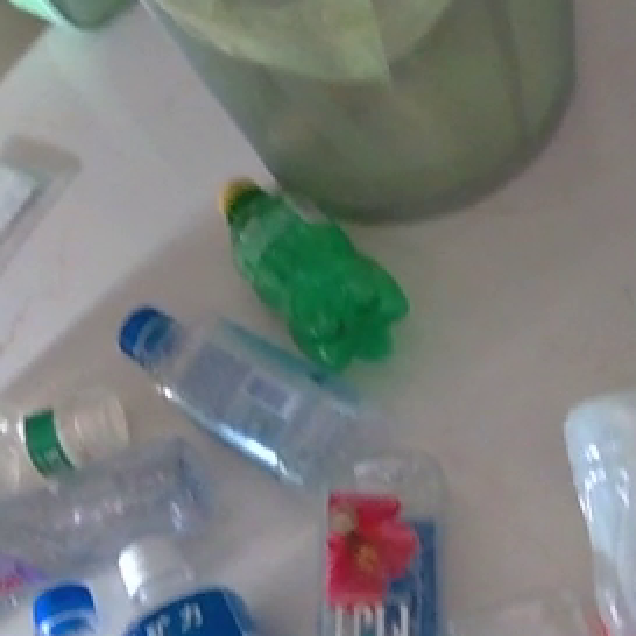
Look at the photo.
Query: Measure the width of the green bottle at (334,297) from the image.
Result: roughly 5.5 centimetres
Query: please estimate depth for the white cap at (154,557)
Result: roughly 44.2 centimetres
Query: Pick the nearer of the flower-labelled bottle at (380,585) and the green bottle at (334,297).
Result: the flower-labelled bottle
